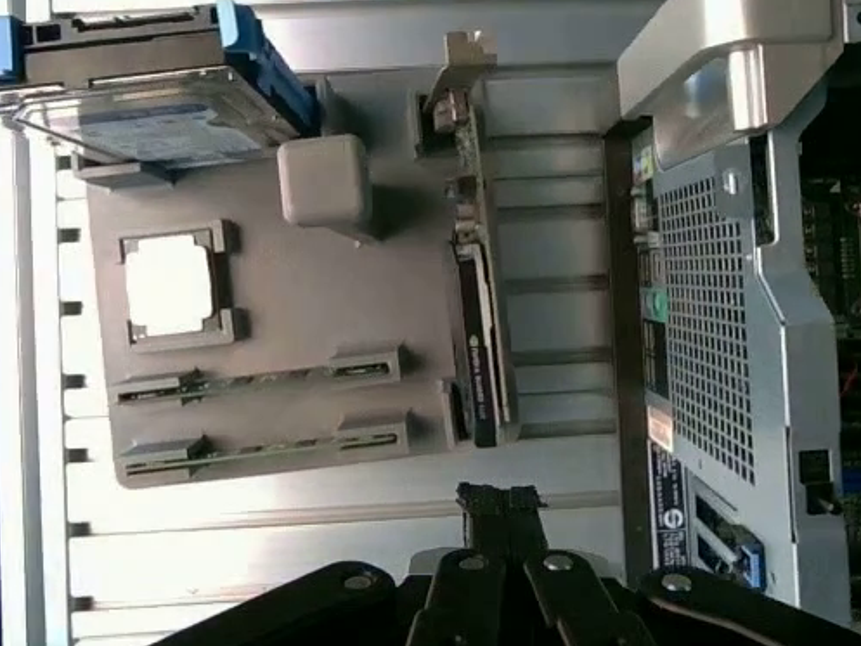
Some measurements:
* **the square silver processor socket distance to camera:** 0.35m
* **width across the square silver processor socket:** 0.05m
